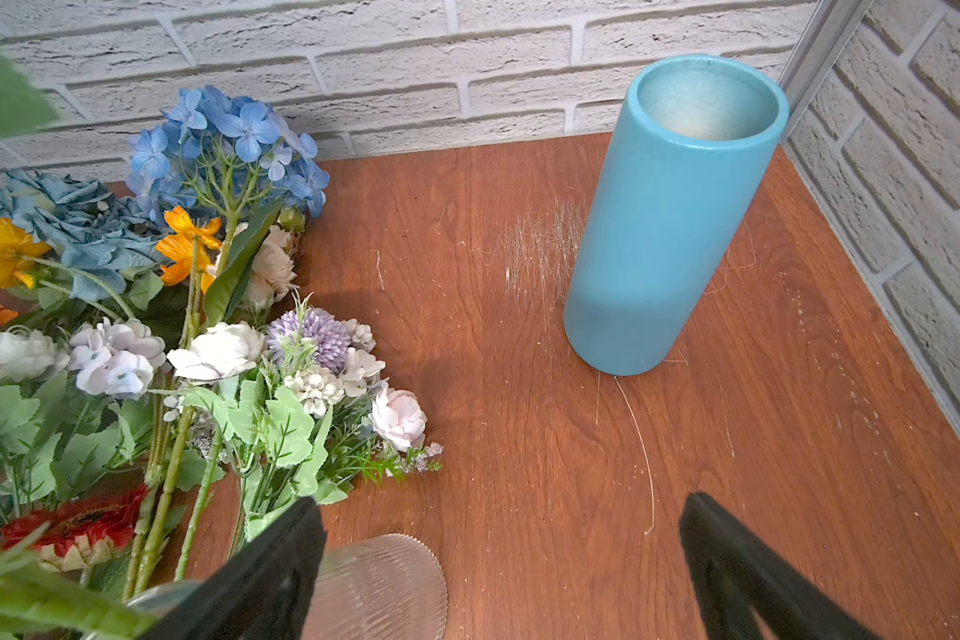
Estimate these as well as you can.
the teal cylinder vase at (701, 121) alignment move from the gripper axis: 4.6 inches to the right; 3.2 inches up.
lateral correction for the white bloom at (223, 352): Left.
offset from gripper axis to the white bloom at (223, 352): 7.5 inches to the left; 2.2 inches down.
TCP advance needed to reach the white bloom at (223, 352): 6.1 inches.
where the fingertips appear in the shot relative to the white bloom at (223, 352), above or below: Below.
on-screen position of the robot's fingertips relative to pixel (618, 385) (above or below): Below.
